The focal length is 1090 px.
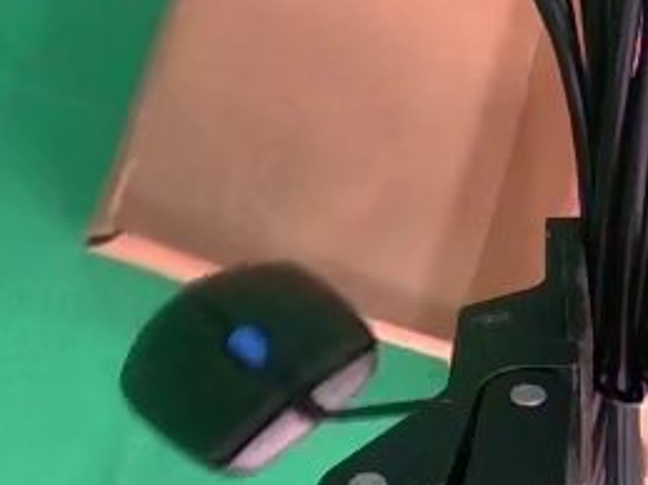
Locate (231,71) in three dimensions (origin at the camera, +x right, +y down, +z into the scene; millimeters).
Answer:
(-35, -69, 457)

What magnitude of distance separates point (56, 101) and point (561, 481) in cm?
37.4

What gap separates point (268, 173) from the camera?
0.464 m

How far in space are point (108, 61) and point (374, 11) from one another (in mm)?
111

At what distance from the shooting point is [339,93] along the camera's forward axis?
0.472 m

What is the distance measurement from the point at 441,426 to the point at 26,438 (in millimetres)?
354

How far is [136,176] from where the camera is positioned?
44.6 centimetres

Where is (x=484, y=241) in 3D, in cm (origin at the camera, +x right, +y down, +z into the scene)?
(7.3, -0.1, 49.3)

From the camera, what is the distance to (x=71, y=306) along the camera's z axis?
0.446 m

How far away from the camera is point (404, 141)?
1.582ft

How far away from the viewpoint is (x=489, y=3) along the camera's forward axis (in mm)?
494

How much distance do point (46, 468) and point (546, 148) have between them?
239 mm

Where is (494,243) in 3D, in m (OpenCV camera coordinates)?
(0.077, 0.001, 0.486)

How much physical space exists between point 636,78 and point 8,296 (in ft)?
1.116

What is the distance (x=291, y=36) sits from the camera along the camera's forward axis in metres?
0.466

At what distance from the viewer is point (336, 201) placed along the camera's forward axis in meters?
0.474

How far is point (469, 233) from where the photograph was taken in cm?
49.1
